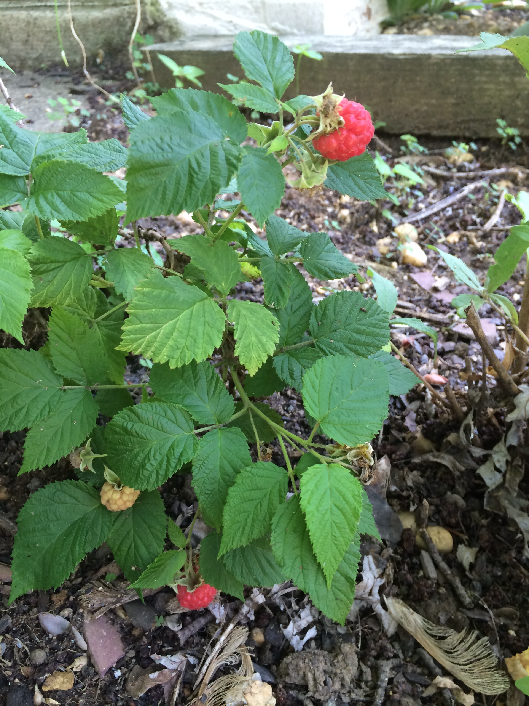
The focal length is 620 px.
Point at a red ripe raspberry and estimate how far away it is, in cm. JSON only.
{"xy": [347, 133], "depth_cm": 20.9}
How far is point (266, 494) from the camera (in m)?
0.238
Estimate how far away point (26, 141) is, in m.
0.250
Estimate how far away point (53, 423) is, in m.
0.255
